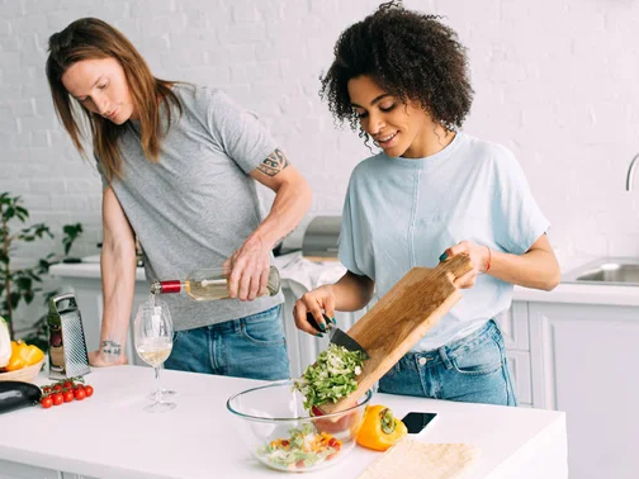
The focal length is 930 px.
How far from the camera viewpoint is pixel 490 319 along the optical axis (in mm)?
2046

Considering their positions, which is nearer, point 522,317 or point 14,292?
point 522,317

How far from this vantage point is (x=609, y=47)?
337 centimetres

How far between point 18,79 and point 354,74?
3.30 metres

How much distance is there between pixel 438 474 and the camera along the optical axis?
5.12 feet

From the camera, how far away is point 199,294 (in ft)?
7.67

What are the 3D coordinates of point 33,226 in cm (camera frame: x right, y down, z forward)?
(-148, -7, 483)

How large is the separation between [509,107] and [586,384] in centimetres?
113

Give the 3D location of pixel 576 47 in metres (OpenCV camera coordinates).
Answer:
(0.94, -0.70, 3.42)

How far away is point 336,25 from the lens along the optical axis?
390 cm

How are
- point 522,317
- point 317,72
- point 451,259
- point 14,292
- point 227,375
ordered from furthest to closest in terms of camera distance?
1. point 14,292
2. point 317,72
3. point 522,317
4. point 227,375
5. point 451,259

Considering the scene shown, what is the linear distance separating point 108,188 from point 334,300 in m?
0.94

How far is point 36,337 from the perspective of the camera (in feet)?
15.9

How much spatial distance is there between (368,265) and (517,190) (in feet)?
1.25

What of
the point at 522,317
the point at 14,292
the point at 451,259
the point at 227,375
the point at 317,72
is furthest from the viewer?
the point at 14,292

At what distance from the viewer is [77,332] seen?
2.40 meters

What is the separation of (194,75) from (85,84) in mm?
1865

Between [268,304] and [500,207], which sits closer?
[500,207]

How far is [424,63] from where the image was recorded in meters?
1.93

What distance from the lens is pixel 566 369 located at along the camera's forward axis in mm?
3058

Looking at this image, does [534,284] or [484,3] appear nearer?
[534,284]

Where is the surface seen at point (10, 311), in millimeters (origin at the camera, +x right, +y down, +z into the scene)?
(-1581, 367, 4780)

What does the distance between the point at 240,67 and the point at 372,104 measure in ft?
7.60
